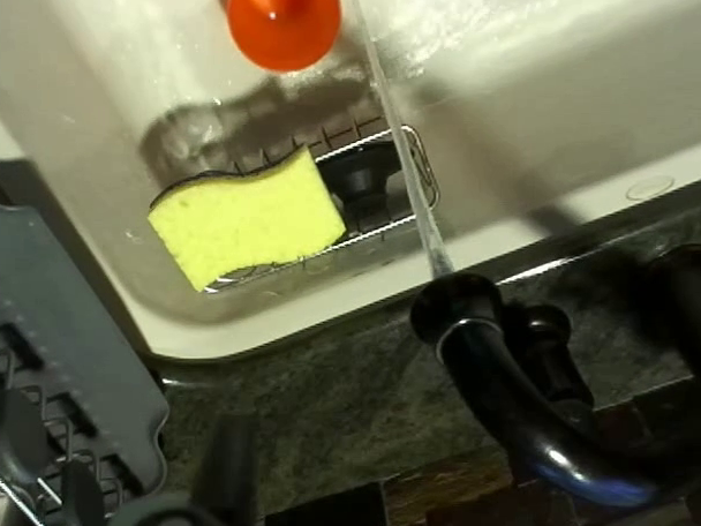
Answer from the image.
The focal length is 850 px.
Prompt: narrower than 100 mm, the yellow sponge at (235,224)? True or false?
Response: True

